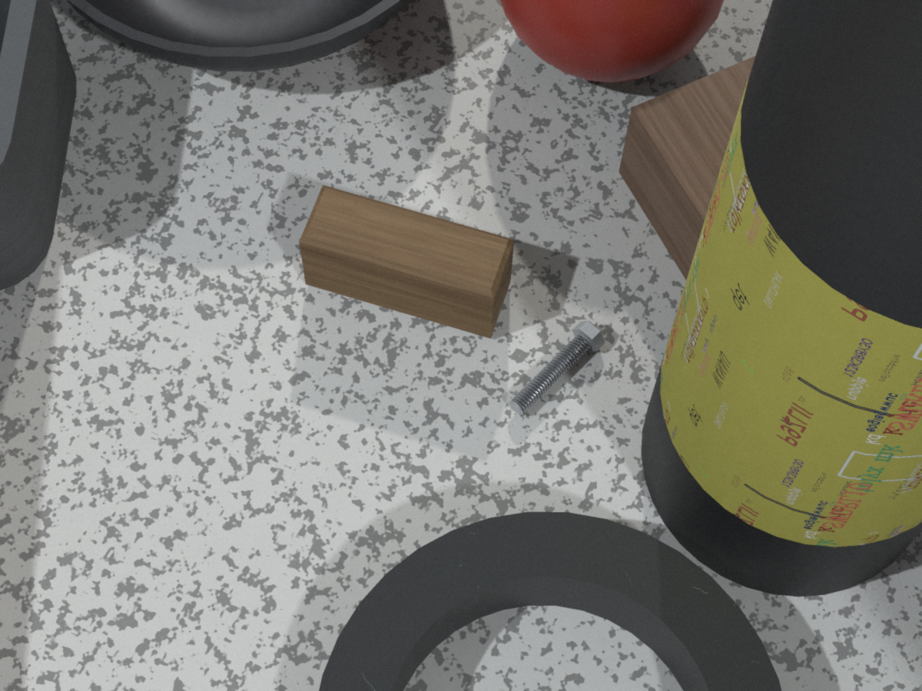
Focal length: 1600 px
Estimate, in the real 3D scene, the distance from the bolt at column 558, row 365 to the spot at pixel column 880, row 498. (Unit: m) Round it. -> 0.11
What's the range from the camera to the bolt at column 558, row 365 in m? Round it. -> 0.42
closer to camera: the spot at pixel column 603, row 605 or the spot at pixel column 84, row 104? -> spot at pixel column 603, row 605
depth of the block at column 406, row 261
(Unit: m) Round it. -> 0.41
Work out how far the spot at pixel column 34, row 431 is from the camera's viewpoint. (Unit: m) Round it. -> 0.42
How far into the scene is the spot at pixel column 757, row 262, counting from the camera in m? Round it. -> 0.29
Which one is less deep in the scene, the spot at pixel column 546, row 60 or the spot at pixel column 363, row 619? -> spot at pixel column 363, row 619
